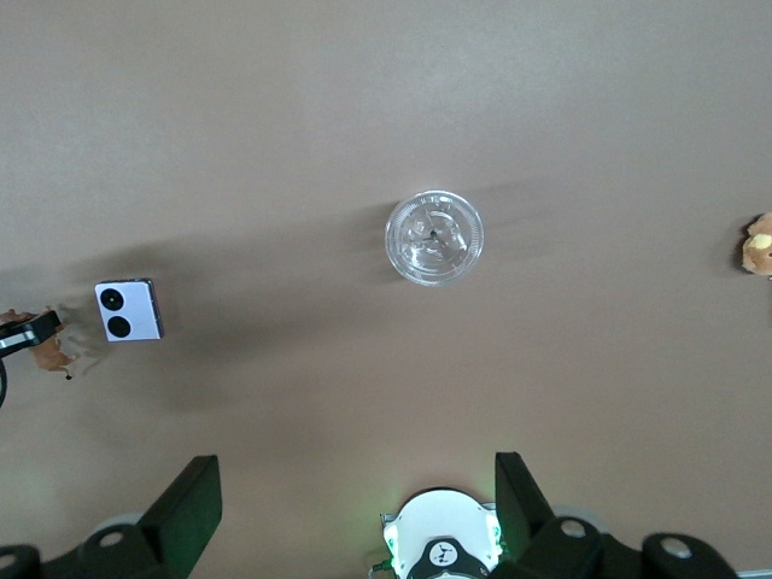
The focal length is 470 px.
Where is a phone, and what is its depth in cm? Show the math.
Location: (127, 302)
Edge pixels: (122, 280), (136, 340)
Apparent size = sqrt((136 - 122)**2 + (340 - 280)**2) = 62 px
True size ~ 8.5 cm
Distance from the camera = focal length * true size / apparent size = 470 * 8.5 / 62 = 64.4 cm
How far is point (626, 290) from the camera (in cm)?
62.3
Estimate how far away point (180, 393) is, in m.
0.683
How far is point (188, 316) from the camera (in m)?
0.646
